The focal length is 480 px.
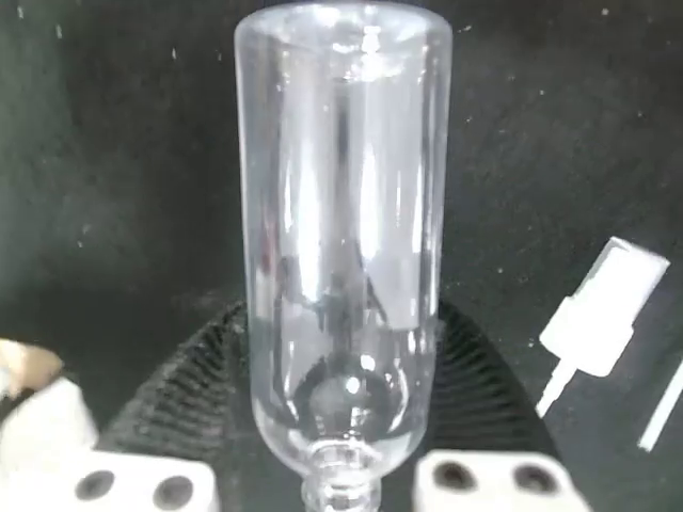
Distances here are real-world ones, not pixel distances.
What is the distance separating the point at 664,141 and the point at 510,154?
0.044 meters

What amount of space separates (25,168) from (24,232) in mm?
24

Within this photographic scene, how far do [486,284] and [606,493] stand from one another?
0.106 meters

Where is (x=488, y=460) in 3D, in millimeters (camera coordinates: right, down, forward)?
(25, 34, 78)

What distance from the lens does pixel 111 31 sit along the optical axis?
0.145m

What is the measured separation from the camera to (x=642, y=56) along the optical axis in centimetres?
13.6

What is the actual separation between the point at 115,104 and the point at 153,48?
0.022m

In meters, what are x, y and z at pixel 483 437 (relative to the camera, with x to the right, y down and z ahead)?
(0.026, 0.033, 0.085)

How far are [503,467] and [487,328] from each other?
0.098 meters

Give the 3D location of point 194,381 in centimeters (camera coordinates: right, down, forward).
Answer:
(-2.9, 2.7, 9.9)

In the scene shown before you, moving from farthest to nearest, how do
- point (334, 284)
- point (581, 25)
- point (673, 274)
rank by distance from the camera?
point (673, 274)
point (581, 25)
point (334, 284)

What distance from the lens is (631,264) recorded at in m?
0.150

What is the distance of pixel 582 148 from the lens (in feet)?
0.483

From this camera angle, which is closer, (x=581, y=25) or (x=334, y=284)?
(x=334, y=284)

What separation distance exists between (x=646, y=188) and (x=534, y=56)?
0.054 meters

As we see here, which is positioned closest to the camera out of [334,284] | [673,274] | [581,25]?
[334,284]

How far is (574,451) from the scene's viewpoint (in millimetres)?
187

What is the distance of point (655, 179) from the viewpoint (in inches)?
5.84

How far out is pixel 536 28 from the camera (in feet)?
0.447

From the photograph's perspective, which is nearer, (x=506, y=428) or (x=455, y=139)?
(x=506, y=428)

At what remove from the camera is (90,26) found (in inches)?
5.70

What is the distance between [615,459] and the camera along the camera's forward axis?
186 mm

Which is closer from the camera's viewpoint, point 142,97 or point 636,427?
point 142,97
